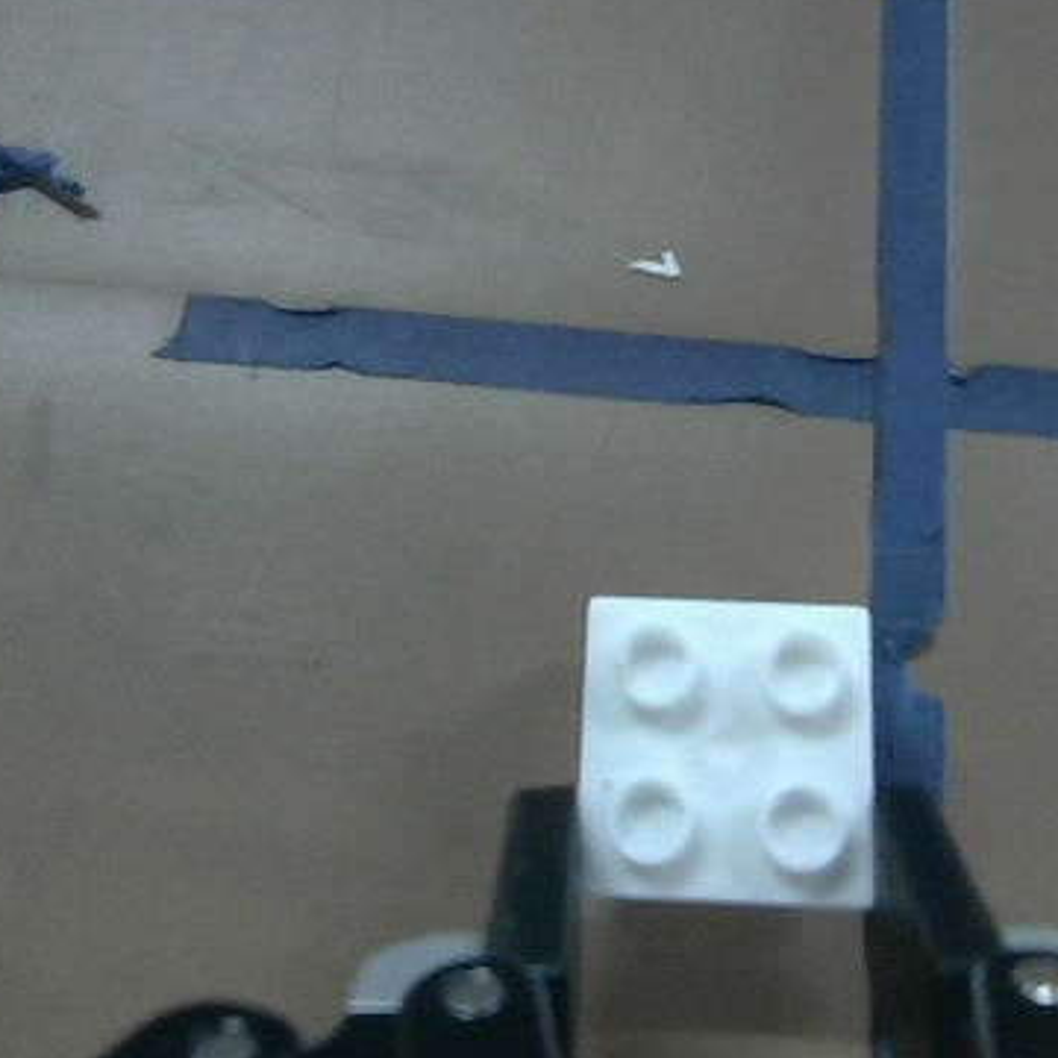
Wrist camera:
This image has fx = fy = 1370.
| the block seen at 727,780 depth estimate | 14.5 centimeters. |
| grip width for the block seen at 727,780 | 3.1 centimeters. |
